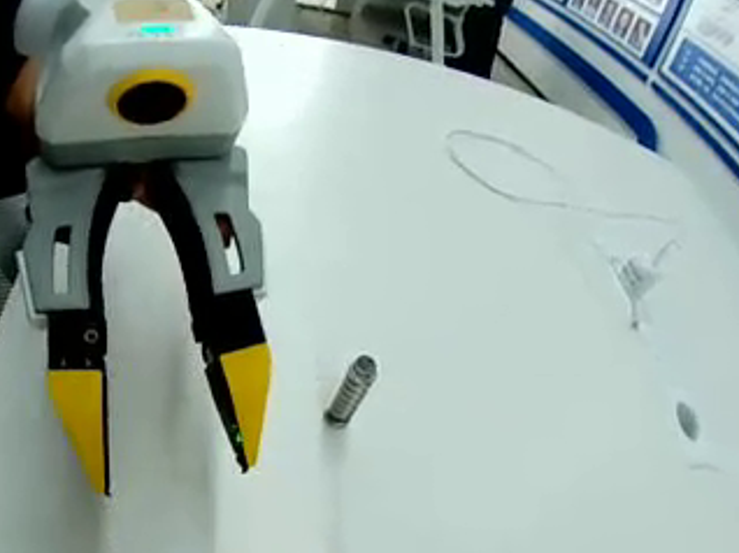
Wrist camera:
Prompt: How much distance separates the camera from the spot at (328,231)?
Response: About 16in.

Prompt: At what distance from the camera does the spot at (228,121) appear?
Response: About 7in.

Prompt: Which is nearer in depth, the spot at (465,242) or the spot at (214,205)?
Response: The spot at (214,205).

